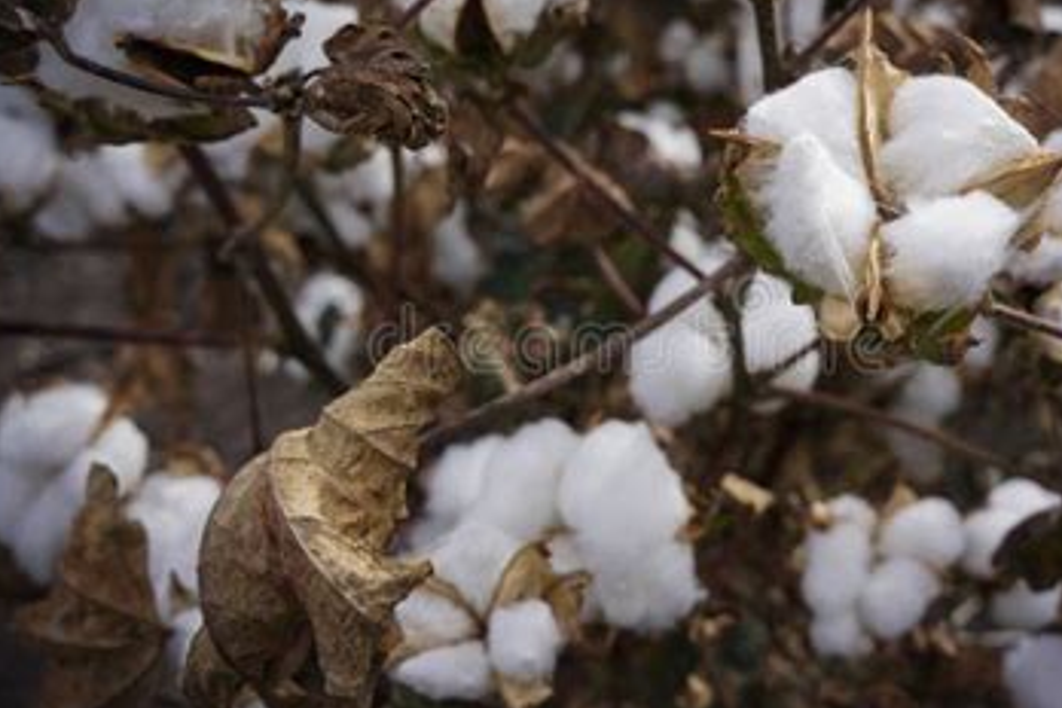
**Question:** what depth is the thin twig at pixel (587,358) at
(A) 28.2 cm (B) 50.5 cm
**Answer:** B

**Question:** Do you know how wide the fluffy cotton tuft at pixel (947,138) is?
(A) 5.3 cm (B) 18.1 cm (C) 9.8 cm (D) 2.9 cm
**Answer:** D

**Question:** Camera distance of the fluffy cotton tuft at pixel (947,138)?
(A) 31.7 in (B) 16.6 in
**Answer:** B

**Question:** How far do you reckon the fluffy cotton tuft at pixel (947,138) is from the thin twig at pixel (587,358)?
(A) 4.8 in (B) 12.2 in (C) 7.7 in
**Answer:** A

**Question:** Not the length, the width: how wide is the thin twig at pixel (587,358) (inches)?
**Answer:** 0.2 in.

